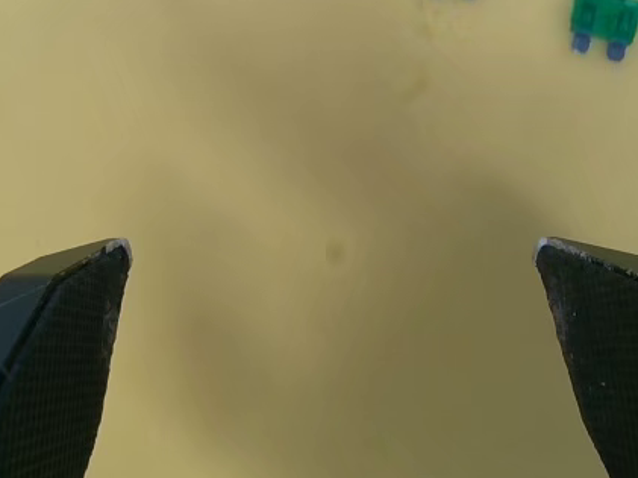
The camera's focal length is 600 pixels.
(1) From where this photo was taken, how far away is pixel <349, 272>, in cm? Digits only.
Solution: 15.2
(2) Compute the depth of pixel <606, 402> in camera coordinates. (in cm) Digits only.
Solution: 8.4
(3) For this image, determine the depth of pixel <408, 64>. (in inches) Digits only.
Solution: 6.8
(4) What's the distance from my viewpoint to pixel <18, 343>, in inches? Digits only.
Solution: 2.5
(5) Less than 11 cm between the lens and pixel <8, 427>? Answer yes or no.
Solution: yes
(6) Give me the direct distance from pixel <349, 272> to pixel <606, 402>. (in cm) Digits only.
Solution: 7.6
